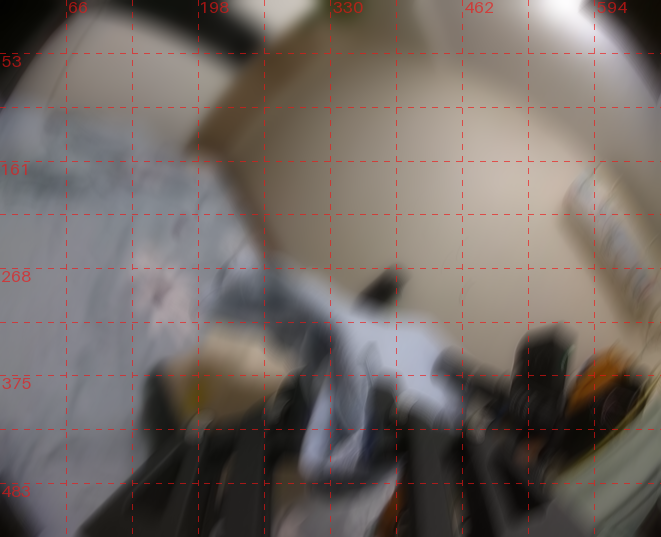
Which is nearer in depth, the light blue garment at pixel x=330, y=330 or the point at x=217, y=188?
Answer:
The light blue garment at pixel x=330, y=330
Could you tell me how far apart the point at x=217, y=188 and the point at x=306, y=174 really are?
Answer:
Around 1.38 m
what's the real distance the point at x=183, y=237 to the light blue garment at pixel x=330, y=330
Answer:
Around 0.73 m
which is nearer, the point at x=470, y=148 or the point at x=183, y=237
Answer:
The point at x=183, y=237
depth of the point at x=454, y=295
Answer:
Around 1.53 m
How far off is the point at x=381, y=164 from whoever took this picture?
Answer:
Around 1.80 m
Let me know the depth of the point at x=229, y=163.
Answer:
Around 2.79 m
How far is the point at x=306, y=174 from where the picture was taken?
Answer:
Around 2.16 m
